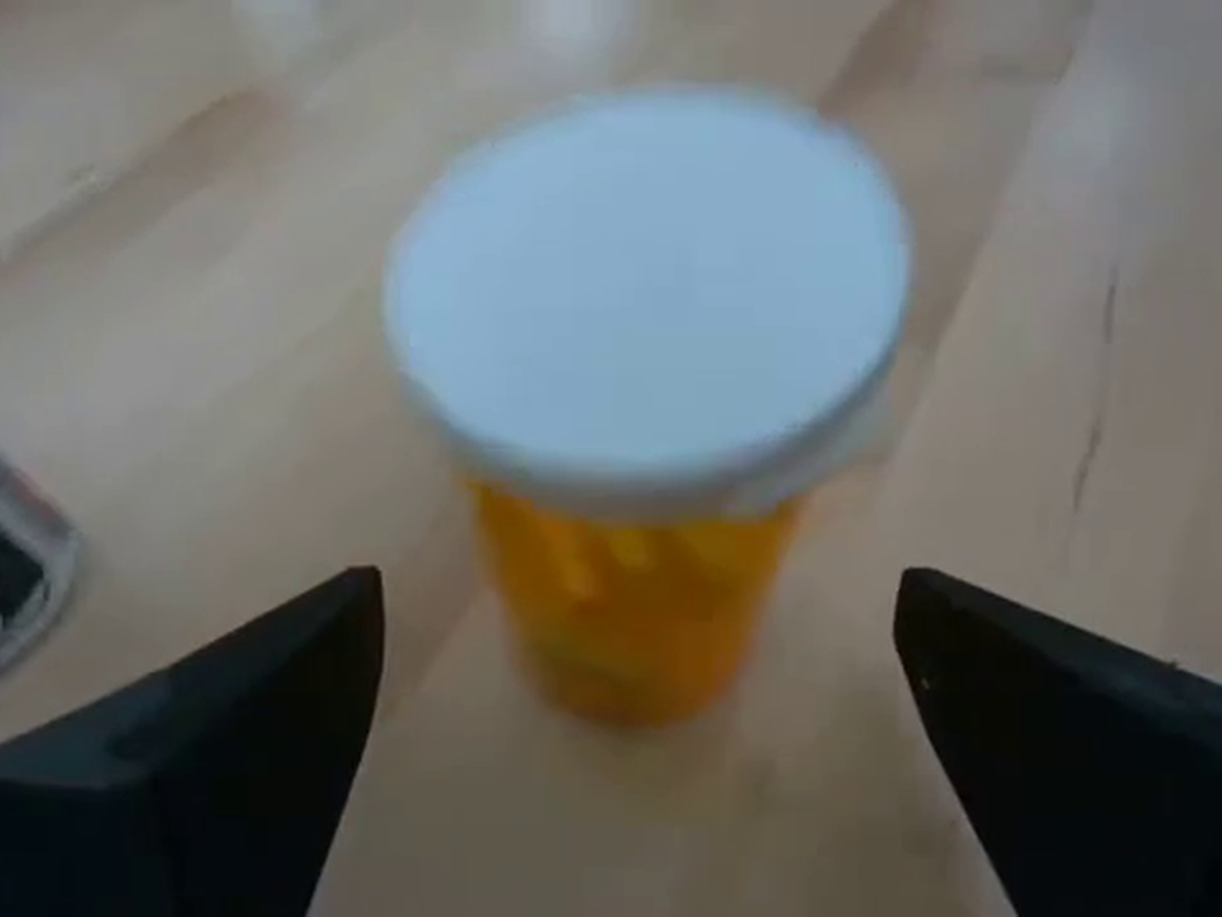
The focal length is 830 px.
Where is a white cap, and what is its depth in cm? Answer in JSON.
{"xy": [650, 266], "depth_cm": 7.0}
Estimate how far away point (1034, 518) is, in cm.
14.3
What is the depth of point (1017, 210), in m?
0.193
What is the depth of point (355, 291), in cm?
17.7
